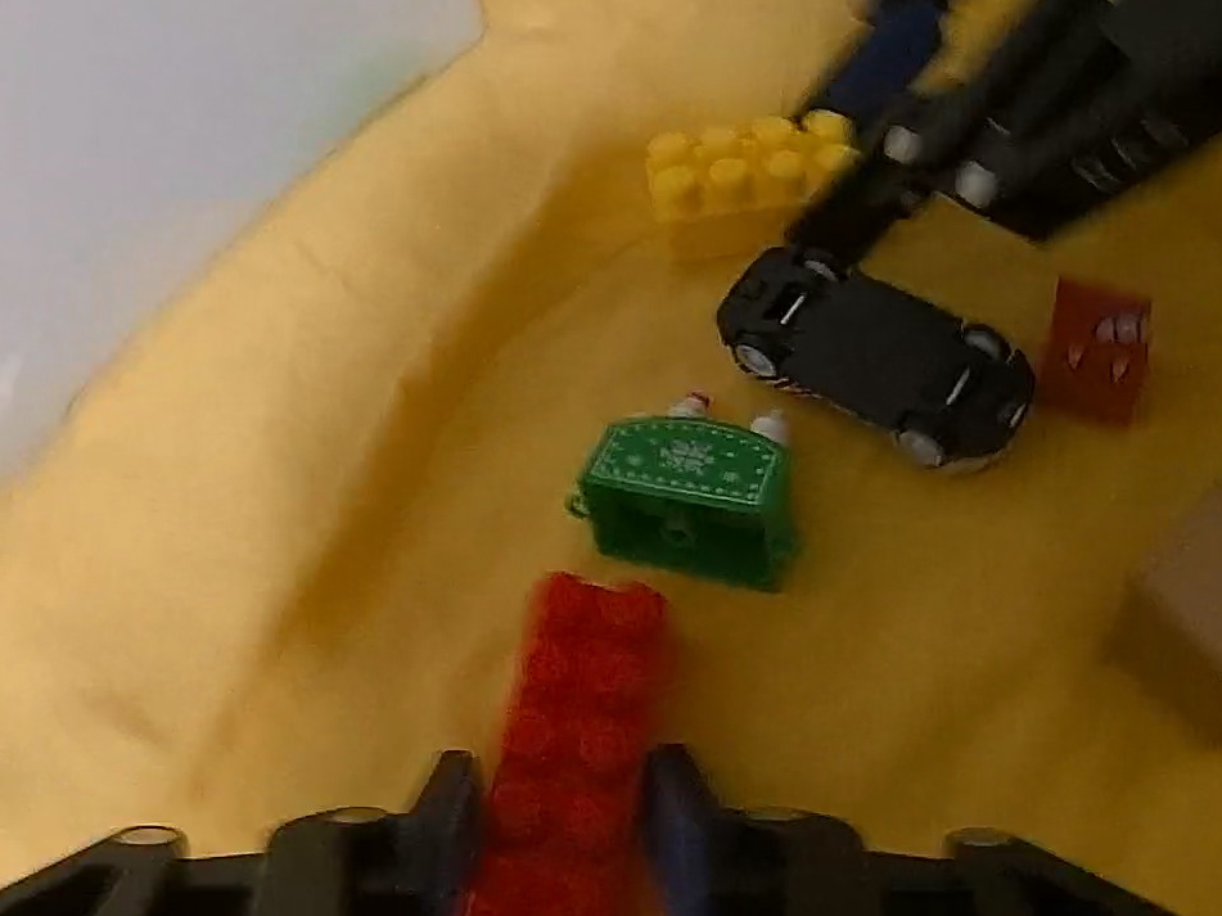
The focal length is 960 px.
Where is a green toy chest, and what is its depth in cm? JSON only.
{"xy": [686, 500], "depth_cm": 15.8}
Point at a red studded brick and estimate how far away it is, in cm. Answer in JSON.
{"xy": [584, 673], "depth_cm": 15.0}
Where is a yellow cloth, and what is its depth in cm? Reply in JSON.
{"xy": [50, 673], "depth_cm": 20.3}
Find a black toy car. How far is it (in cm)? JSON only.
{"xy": [879, 359], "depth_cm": 16.7}
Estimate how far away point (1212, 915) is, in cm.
11.3
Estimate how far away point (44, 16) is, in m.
0.176
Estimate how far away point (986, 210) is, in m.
0.135
